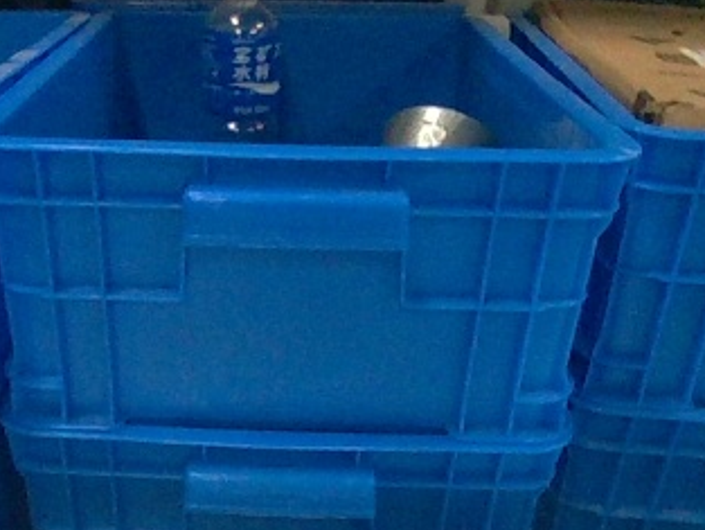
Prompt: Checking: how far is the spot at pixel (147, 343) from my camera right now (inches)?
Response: It's 18.1 in away.

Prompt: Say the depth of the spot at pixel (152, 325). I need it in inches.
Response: Close to 17.9 in.

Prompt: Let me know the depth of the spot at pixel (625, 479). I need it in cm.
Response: Maybe 55.8 cm.

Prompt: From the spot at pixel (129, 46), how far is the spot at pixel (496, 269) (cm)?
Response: 46.4 cm

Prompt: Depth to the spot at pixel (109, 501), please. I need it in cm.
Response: Approximately 49.6 cm.

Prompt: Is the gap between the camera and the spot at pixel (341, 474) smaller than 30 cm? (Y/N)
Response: N

